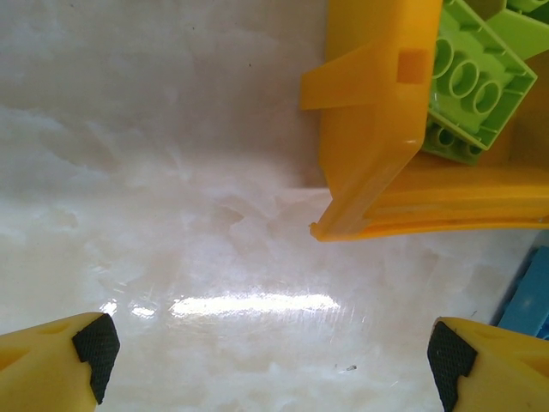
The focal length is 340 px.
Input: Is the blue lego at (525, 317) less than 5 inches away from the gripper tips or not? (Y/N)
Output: N
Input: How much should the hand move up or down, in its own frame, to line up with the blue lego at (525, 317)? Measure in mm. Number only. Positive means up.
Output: -60
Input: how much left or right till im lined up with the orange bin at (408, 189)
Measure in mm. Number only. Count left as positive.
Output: -47
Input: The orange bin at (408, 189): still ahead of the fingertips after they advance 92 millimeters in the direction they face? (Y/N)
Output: N
